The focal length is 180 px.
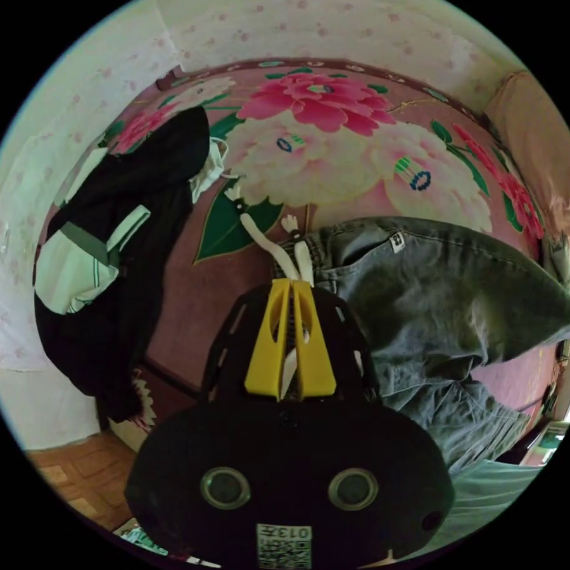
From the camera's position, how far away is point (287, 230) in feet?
1.243

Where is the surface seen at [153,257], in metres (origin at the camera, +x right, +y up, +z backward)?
(-0.331, 0.068, -0.376)

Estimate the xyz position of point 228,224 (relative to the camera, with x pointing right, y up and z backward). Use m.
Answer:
(-0.133, 0.142, -0.395)

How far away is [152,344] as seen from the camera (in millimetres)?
349

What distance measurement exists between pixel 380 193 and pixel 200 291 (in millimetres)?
498

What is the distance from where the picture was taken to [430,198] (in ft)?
1.217

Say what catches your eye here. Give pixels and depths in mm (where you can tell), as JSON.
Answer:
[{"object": "white drawstring", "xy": [275, 249], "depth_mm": 305}, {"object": "flowered bedspread", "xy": [327, 139], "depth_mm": 442}, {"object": "black jacket", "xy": [144, 259], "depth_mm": 371}, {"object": "gray jeans", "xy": [441, 291]}, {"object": "pale sleeve", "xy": [492, 493]}]

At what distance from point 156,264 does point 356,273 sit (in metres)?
0.453

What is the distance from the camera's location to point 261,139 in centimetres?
46.3

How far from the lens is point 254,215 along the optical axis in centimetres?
39.5

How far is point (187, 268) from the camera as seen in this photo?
1.247 ft

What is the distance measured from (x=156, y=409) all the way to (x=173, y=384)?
0.115 m

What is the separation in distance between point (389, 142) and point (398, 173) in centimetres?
16.2

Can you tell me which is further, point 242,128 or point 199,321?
point 242,128

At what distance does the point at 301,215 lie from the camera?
0.386 metres

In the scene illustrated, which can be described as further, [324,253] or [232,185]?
[232,185]

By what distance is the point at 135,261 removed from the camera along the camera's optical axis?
1.211 ft
